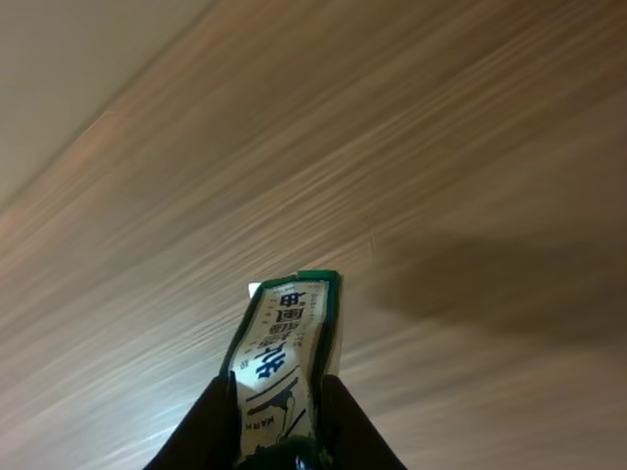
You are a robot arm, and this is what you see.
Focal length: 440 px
The depth of the point at 22,267 is 31 cm.
The image puts the point at 256,200 at a depth of 23 cm.
Of the point at 492,383 and the point at 101,422, the camera is farther from the point at 101,422.
From the lens, the point at 256,137 is about 23 cm away.
